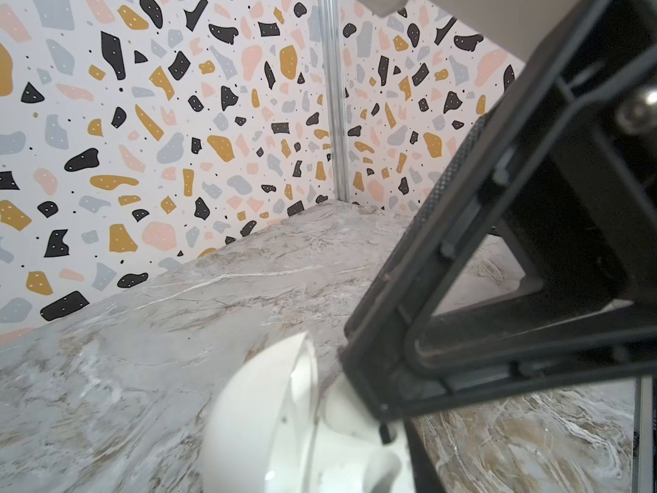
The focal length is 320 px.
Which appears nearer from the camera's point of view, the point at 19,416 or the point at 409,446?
the point at 409,446

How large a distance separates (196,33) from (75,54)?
0.637 ft

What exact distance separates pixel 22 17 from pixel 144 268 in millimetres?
364

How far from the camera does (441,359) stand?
0.203ft

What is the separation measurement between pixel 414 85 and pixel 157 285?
0.665 m

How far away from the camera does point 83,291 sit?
1.901ft

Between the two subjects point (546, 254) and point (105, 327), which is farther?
point (105, 327)

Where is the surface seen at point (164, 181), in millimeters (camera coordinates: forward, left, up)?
(636, 303, 111)

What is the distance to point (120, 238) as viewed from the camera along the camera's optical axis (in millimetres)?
605

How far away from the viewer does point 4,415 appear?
0.383 m

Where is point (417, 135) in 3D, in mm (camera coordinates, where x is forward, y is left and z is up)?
(776, -220, 250)

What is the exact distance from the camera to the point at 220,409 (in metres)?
0.061

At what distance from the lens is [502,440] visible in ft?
0.919

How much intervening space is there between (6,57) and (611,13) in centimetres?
64.9

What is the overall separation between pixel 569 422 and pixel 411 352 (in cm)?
34.4

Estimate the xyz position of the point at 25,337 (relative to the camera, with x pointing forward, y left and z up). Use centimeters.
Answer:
(50.7, 43.8, -12.5)

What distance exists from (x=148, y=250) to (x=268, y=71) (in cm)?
43.0

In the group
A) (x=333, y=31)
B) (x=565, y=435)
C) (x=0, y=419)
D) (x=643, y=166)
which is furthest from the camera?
(x=333, y=31)

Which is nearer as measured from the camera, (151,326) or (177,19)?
(151,326)

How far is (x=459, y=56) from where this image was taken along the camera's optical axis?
659mm

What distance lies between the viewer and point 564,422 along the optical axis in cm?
28.6

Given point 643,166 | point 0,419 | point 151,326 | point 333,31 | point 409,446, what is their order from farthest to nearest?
point 333,31
point 151,326
point 0,419
point 409,446
point 643,166

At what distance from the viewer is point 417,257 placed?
6.1 centimetres
